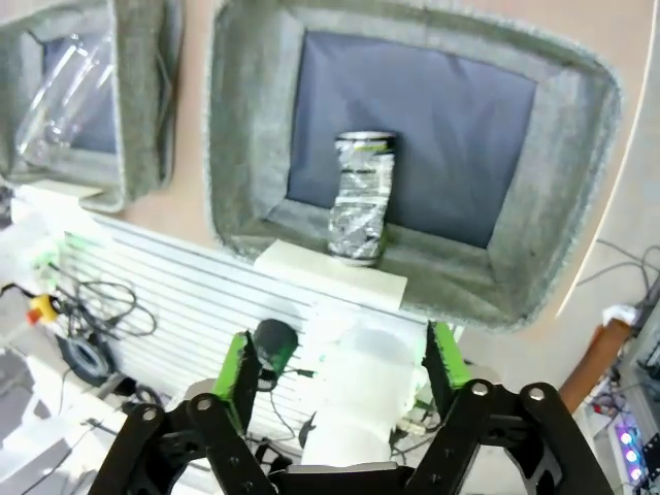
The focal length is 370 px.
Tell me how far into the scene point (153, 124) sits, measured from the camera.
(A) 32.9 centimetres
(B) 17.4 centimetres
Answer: A
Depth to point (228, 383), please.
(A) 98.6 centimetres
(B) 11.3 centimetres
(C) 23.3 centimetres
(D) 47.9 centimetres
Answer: B
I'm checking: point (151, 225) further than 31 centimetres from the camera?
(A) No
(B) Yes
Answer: B
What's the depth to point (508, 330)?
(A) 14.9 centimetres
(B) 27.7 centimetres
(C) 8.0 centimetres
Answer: B
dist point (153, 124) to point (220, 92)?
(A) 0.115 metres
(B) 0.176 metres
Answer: A
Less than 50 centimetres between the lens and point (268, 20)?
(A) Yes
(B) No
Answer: A
